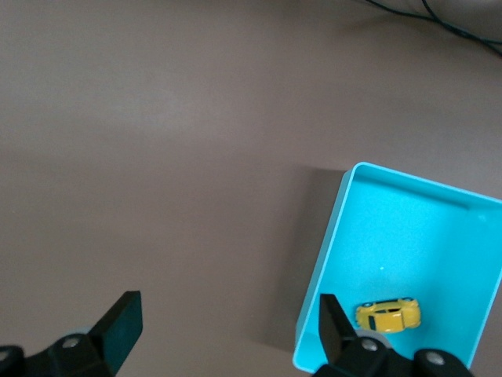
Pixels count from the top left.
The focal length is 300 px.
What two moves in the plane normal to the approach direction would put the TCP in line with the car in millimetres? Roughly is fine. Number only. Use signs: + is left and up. (-243, -188)
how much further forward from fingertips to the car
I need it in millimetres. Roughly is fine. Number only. 315
